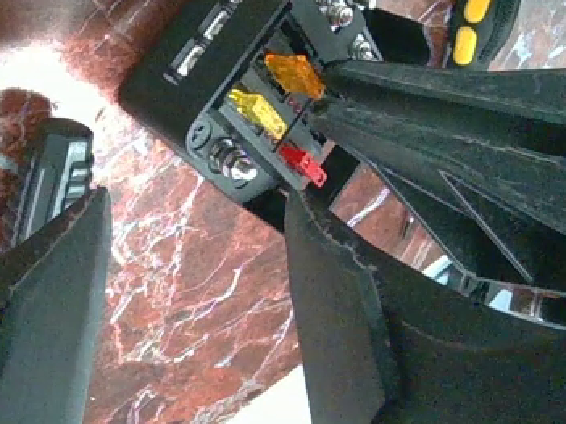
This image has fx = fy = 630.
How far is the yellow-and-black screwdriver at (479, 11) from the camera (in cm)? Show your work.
Physical size ≈ 2.6 cm
Opposite edges: (455, 5), (514, 20)
Size in the image = sqrt((514 - 455)^2 + (20 - 5)^2) = 61 px
Distance from the camera = focal length * physical size / size in the image = 630 * 2.6 / 61 = 26.9 cm
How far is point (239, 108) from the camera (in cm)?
18.2
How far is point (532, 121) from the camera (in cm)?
15.6
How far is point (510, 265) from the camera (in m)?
0.18
